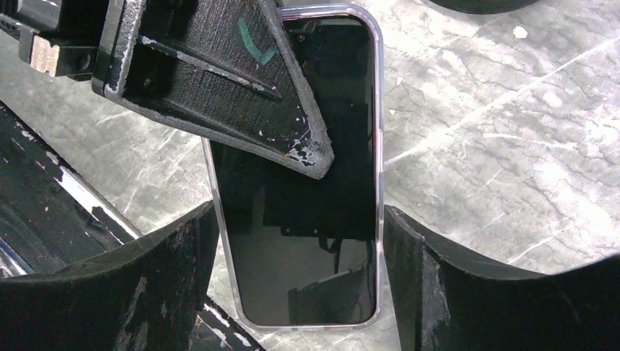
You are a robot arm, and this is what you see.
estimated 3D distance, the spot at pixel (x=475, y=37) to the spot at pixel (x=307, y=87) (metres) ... 0.111
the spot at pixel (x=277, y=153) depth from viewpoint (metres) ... 0.123
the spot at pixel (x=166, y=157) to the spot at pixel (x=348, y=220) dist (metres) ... 0.116
